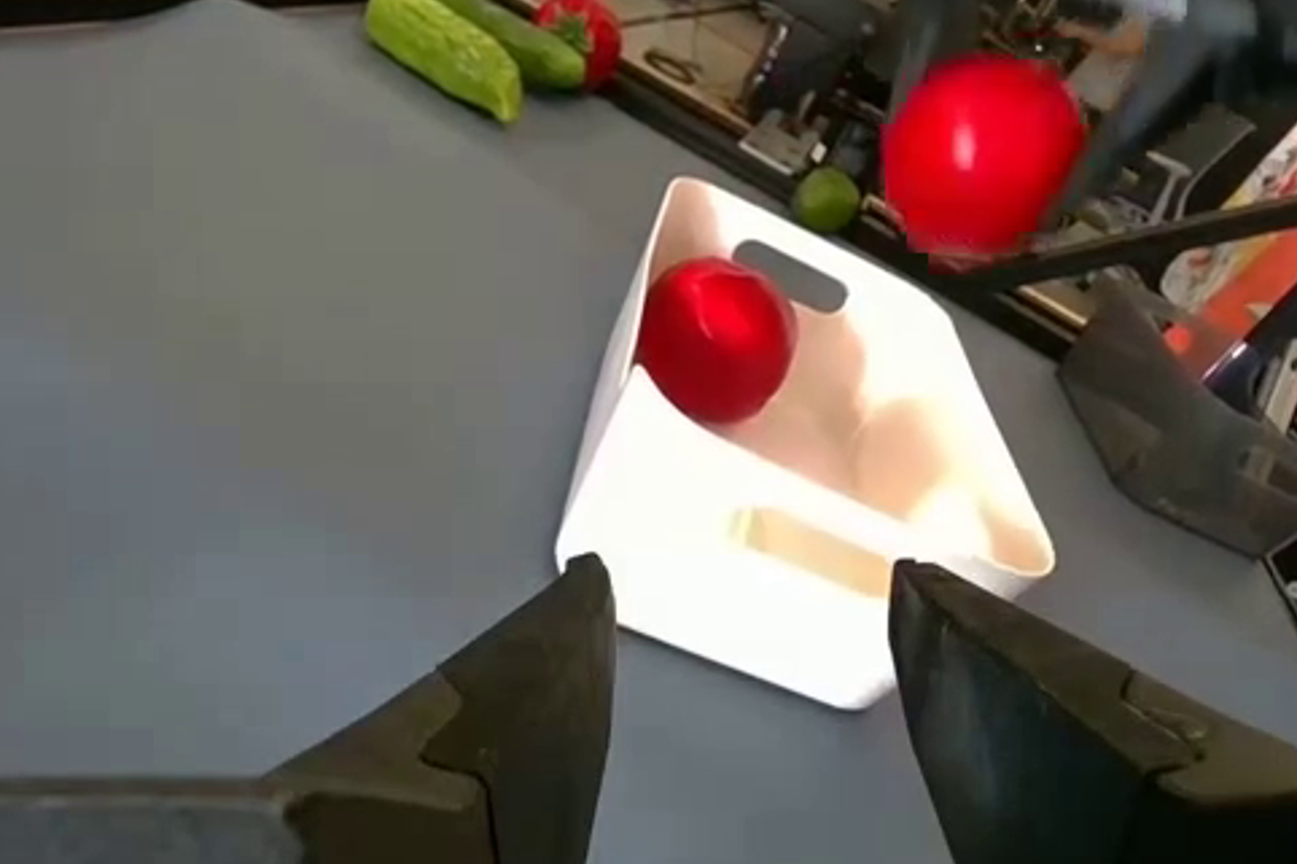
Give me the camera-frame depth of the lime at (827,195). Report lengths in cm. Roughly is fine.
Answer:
Estimated at 68 cm.
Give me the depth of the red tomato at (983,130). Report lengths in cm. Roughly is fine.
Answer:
Estimated at 29 cm.
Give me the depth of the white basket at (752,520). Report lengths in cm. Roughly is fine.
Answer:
Estimated at 24 cm.
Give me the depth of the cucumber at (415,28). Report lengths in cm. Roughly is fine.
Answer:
Estimated at 54 cm.
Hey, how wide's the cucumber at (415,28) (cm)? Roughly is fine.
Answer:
That'd be about 4 cm.
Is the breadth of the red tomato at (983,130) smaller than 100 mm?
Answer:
Yes.
